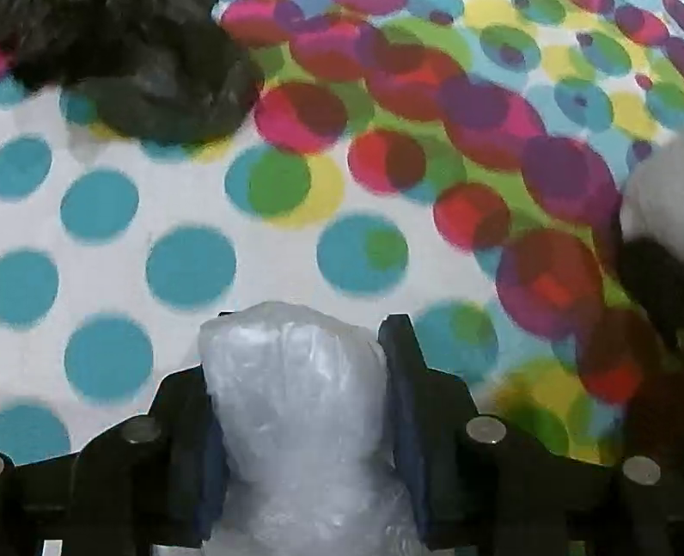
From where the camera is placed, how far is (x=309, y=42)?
0.169 meters

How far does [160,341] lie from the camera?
13.0 centimetres

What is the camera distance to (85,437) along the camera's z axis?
11.9 cm

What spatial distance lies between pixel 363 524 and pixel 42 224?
0.118 meters

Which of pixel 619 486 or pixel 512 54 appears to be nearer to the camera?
pixel 619 486

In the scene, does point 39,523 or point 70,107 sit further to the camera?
point 70,107

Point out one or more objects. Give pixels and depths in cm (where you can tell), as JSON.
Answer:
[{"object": "crumpled black plastic bag", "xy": [112, 42], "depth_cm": 12.1}, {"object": "crumpled clear plastic bag", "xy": [309, 480]}, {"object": "dotted tablecloth", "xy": [60, 214], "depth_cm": 13.9}]

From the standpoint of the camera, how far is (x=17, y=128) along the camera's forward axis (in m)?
0.148

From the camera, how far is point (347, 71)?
16.5 cm

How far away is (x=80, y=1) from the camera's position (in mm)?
115

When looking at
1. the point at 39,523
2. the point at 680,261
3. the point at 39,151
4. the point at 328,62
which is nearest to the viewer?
the point at 39,523

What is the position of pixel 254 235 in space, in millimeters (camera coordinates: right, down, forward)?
(-24, -11, 143)

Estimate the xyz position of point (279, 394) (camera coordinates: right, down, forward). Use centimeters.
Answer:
(-1.1, 2.2, 9.5)

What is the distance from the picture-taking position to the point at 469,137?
16.0 centimetres

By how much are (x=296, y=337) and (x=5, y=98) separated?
14.2 cm

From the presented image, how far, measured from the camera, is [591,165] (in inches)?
6.29

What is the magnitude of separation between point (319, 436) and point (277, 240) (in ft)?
0.208

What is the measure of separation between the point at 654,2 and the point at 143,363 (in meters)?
0.262
